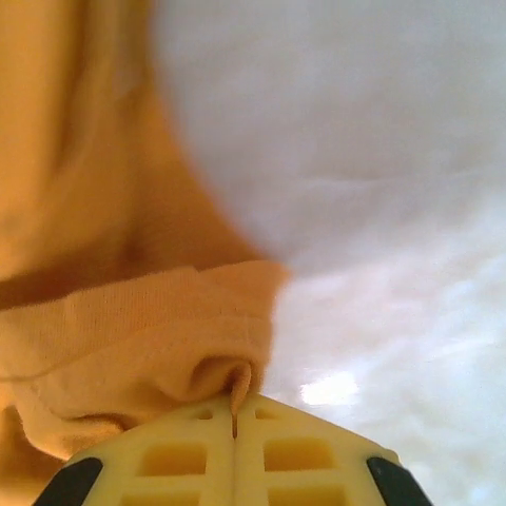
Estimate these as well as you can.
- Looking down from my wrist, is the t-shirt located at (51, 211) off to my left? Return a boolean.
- true
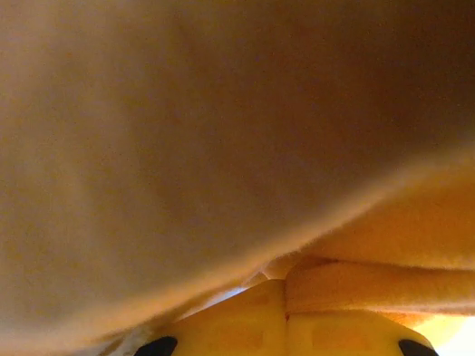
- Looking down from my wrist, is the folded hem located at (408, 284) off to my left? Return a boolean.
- false
